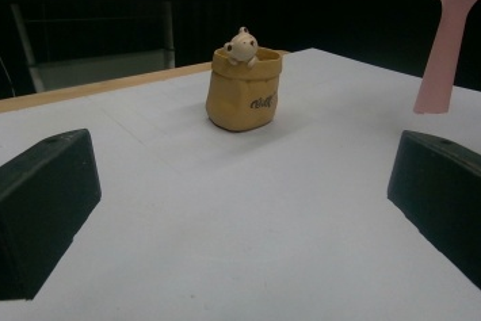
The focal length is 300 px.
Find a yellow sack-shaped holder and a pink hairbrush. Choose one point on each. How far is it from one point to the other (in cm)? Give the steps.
Yellow sack-shaped holder: at (244, 86), depth ≈ 30.4 cm
Pink hairbrush: at (432, 98), depth ≈ 29.3 cm
Gap in the image plane ≈ 18.9 cm
Depth gap = 30.4 − 29.3 = 1.1 cm
Total distance = √(gap in the image plane² + depth gap²) = √(18.9² + 1.1²) = 18.9 cm
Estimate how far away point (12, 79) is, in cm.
140.7
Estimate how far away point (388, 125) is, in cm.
37.1
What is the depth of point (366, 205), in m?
0.24
